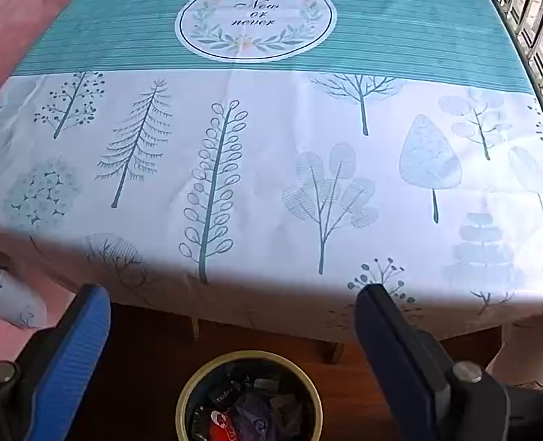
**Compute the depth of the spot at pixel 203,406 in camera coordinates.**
68.9 cm

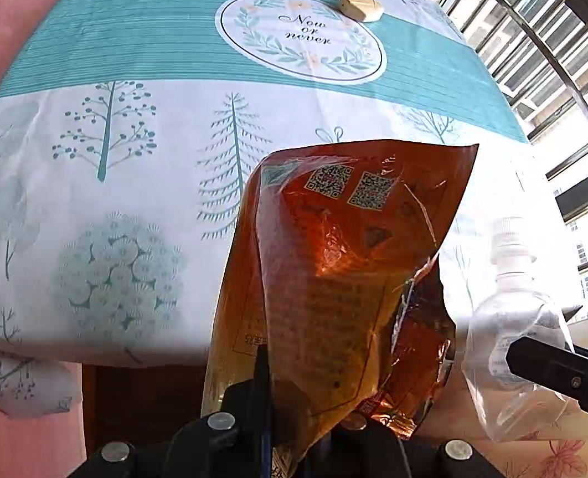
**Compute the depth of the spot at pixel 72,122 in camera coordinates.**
21.4 cm

